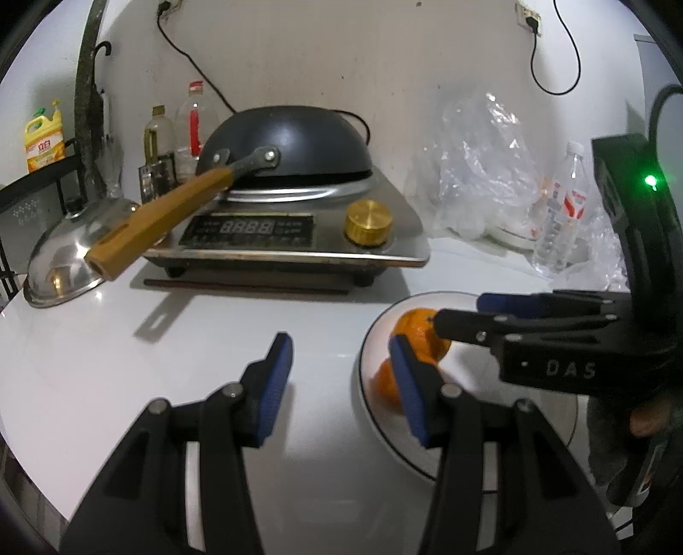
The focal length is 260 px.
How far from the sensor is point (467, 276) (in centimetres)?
31.5

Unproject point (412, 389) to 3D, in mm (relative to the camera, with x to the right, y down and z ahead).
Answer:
(24, 38, 79)

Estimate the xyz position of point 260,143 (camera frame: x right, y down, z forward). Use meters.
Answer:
(-0.100, -0.167, 0.290)

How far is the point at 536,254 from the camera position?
0.344 meters

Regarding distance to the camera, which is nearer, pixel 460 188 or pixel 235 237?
pixel 235 237

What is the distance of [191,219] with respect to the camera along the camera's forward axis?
23.2cm

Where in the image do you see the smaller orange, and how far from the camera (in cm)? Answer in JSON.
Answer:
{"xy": [386, 382], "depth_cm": 13.9}

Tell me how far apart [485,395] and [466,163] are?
31.4 cm

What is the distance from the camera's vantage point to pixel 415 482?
113 millimetres

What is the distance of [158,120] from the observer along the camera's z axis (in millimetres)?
429

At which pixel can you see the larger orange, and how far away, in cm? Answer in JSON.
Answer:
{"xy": [416, 329], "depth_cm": 16.6}

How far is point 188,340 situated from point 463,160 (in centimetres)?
41.2

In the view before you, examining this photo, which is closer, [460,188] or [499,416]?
[499,416]

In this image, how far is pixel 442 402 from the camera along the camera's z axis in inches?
2.71

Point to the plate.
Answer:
(498, 399)

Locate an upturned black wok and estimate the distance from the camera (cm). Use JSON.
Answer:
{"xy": [290, 141], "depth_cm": 29.7}

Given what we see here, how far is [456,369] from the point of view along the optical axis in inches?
7.05

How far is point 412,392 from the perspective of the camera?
3.10 inches

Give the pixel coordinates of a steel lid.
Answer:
(64, 265)

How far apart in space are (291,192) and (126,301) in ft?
0.751

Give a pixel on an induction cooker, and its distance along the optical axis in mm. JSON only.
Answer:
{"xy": [299, 239], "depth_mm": 216}

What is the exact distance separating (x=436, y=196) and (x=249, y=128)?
0.295m

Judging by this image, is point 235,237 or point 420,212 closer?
point 235,237
